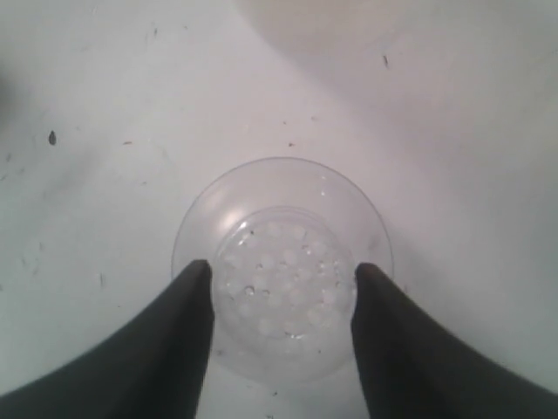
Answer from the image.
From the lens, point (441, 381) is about 6.6 cm away.
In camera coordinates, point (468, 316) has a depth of 17.2 cm.
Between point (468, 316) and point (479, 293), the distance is 1.0 cm.
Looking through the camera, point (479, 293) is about 17.2 cm away.
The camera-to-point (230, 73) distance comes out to 18.4 cm.
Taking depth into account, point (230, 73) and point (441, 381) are 14.9 cm apart.
